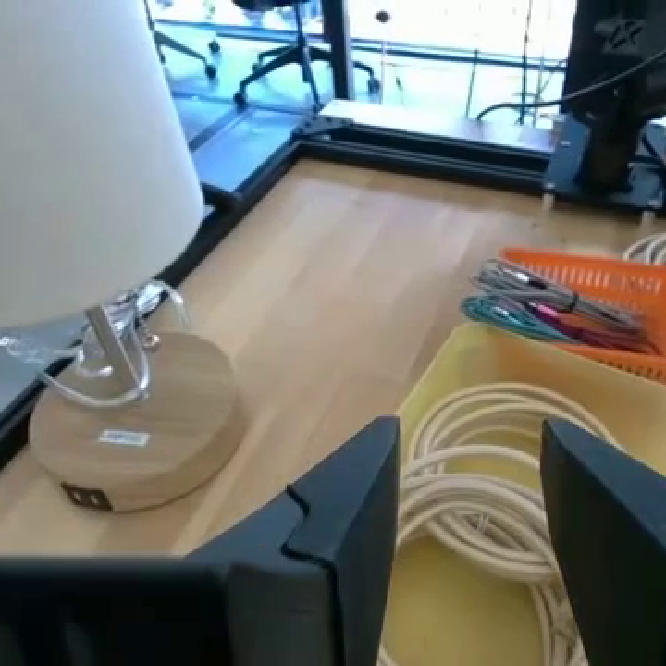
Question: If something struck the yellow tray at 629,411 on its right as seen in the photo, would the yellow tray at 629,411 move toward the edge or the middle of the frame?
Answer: The middle.

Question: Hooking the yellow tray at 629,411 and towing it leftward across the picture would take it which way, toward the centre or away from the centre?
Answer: Toward the centre.

